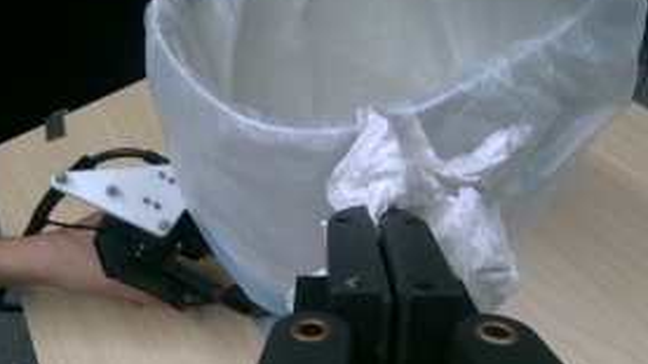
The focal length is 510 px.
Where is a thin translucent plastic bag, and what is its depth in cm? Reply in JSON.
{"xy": [461, 29], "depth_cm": 33.5}
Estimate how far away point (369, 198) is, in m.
0.132
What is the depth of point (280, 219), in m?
0.227
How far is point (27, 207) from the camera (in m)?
0.516
